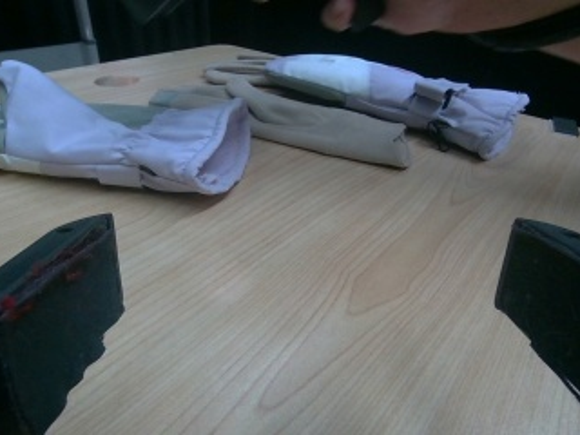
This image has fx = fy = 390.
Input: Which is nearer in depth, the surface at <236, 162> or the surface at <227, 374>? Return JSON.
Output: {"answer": "surface at <227, 374>"}
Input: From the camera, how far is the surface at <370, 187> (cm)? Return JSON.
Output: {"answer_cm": 27}
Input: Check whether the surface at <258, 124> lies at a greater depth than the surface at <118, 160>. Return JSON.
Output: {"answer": true}
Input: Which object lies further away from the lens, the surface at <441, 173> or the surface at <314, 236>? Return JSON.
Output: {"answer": "surface at <441, 173>"}
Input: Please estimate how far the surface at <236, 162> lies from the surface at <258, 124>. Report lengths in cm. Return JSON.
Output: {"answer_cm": 8}
